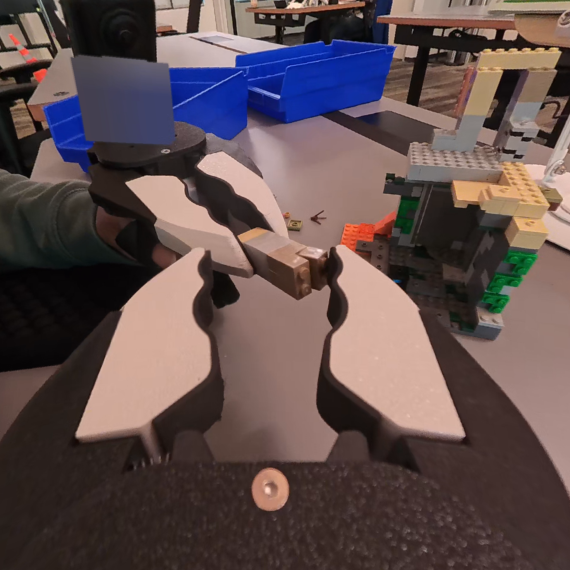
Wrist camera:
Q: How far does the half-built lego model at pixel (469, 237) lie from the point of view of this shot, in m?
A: around 0.283m
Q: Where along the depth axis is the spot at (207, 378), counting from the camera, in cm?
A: around 7.2cm
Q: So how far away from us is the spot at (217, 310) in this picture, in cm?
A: around 27.5cm
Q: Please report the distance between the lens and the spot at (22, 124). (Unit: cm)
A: around 266.6cm
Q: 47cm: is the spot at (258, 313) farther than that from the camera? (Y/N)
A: N
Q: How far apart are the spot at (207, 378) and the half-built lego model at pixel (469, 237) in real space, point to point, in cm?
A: around 28.5cm
